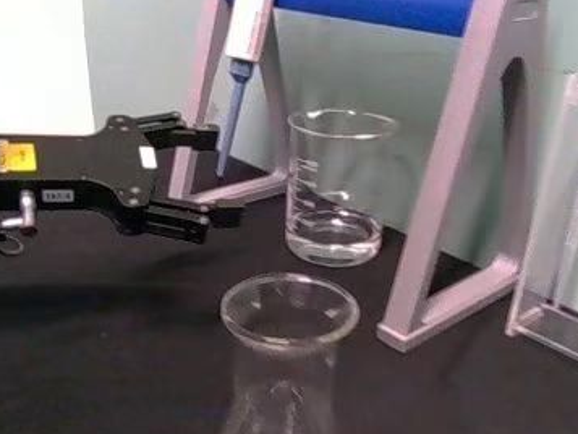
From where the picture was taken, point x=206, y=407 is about 37.8 centimetres away.
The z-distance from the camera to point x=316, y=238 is 55.4 centimetres.
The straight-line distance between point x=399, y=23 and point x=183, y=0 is 46.2 centimetres.
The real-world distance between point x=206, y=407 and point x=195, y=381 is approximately 2.7 centimetres.
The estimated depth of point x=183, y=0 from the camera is 83.6 centimetres.
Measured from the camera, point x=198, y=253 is 56.7 centimetres away.
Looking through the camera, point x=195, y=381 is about 40.0 centimetres away.
